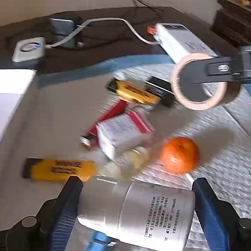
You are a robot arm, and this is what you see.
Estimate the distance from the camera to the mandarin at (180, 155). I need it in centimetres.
20.6
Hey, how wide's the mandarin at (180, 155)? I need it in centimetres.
4.1
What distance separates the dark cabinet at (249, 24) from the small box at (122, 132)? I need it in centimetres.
73.7
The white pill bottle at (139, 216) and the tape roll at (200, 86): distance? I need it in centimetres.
11.7
